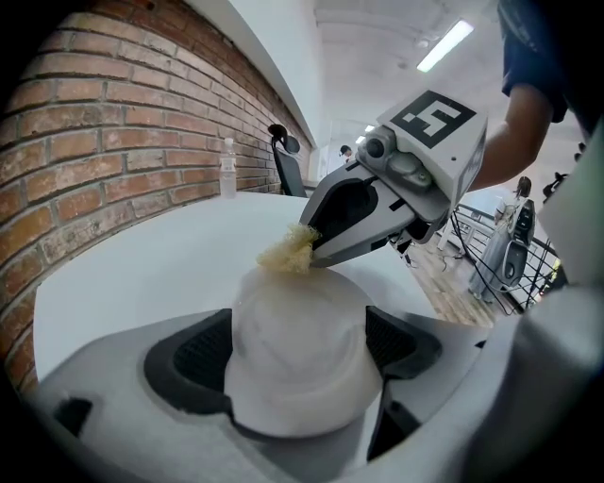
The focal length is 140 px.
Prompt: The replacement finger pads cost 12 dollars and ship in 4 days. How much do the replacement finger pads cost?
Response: The replacement finger pads cost 12 dollars.

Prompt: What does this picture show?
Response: A gripper holds a round, whitish, bowl-like object over a white table while a second gripper presses a yellowish, spongy piece against it.

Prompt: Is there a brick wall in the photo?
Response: Yes, on the left.

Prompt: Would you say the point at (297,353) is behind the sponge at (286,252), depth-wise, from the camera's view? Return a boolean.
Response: false

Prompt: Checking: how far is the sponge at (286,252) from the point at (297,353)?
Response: 8.3 centimeters

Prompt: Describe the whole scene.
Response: Two grey and white grippers with black pads are working together above a white table, one holding a pale rounded object and the other a yellowish scrubber-like piece. A brick wall runs along the left, with a clear bottle and a dark chair further back. On the right, a person's arm is visible, with a railing and a wood-look floor beyond.

